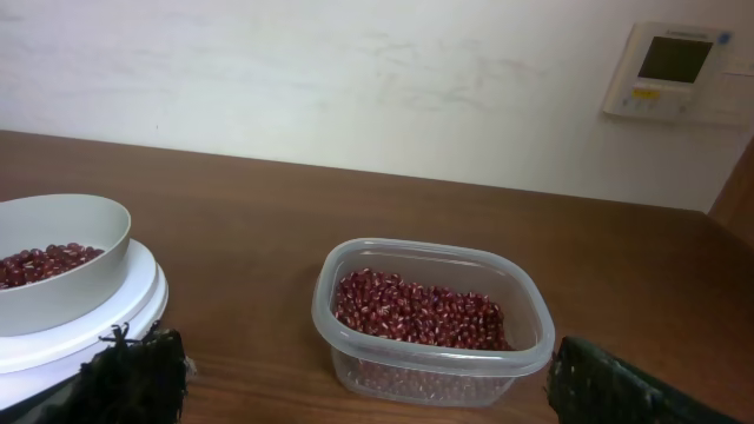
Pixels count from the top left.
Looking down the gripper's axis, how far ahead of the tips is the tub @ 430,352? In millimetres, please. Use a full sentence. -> For the fingertips to be even with the tub @ 430,352, the arm must advance 97 millimetres.
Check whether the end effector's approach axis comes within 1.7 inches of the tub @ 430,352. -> no
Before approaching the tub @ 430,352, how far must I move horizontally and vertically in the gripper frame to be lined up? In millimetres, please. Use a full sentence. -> Move the gripper 33 millimetres to the right and 96 millimetres down.
